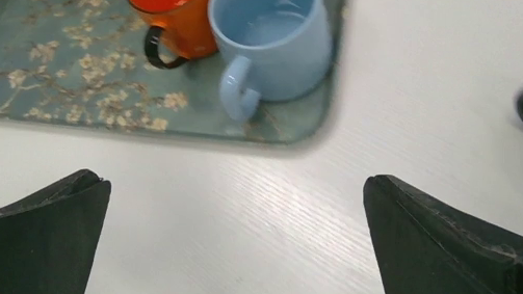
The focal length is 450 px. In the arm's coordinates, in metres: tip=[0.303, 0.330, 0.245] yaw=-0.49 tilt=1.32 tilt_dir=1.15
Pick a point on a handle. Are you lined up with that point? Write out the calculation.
Handle: at (237, 95)
Going straight down, the gripper lands at: (316, 268)
Error right in the picture ≈ -0.046 m
Error up in the picture ≈ 0.124 m
Picture right, in the arm's axes = (cos(yaw), sin(yaw)) = (cos(-0.49), sin(-0.49)) = (0.882, -0.471)
Picture up, in the arm's axes = (-sin(yaw), cos(yaw)) = (0.471, 0.882)
Move = error right × picture right + error up × picture up = -0.046 × (0.882, -0.471) + 0.124 × (0.471, 0.882) = (0.018, 0.131) m
Target = tip + move = (0.303, 0.330) + (0.018, 0.131) = (0.321, 0.461) m
Distance to move = √(0.018² + 0.131²) = 0.132 m
Lined up (within 0.02 m)? 0.132 ≥ 0.02, so no
